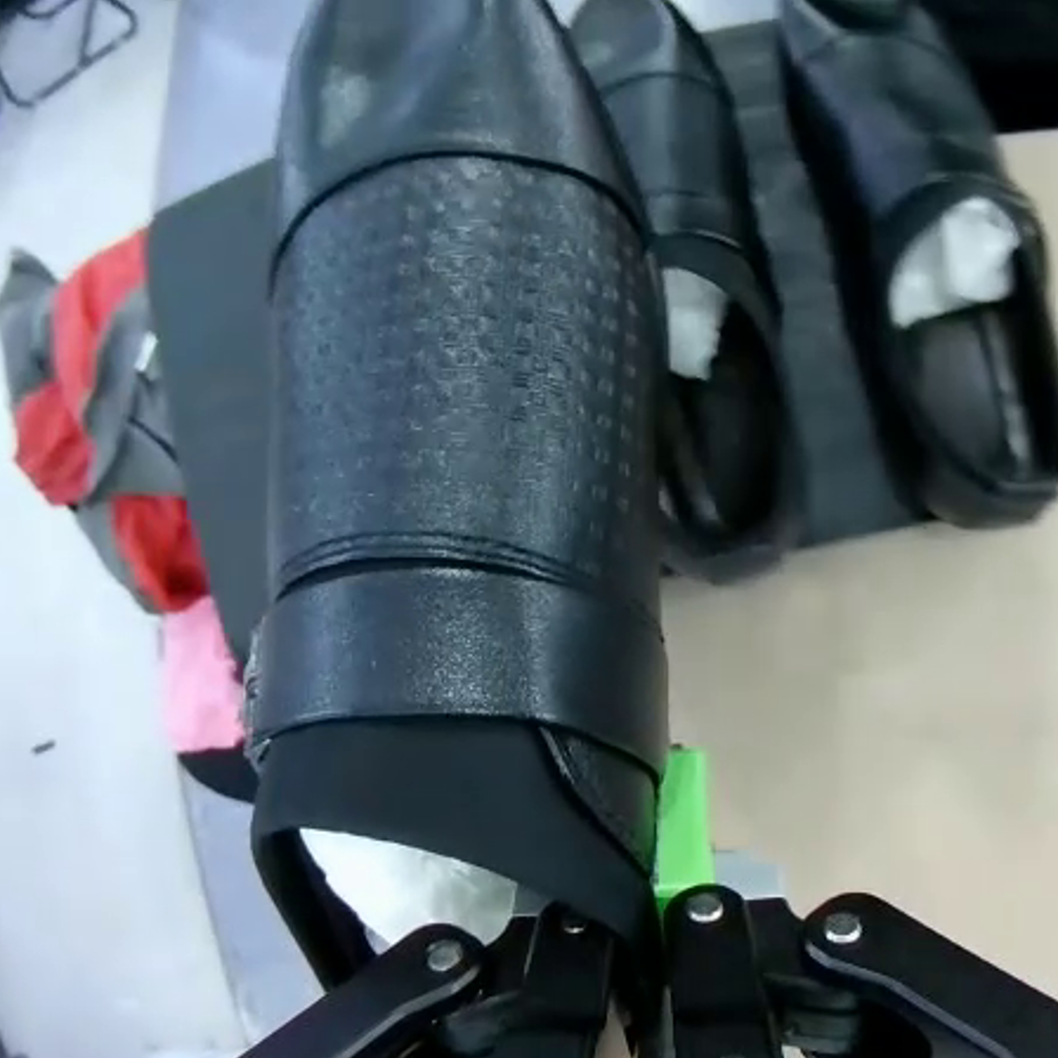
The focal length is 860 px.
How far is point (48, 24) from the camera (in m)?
1.88
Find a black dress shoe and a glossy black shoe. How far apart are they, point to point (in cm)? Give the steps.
Black dress shoe: at (893, 133), depth ≈ 28.9 cm
Glossy black shoe: at (459, 674), depth ≈ 10.9 cm
Difference in the image plane ≈ 21.7 cm
Depth difference = 28.9 - 10.9 = 18.0 cm
Straight-line distance = √(difference in the image plane² + depth difference²) = √(21.7² + 18.0²) = 28.2 cm
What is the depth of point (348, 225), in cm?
12.5
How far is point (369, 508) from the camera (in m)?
0.12
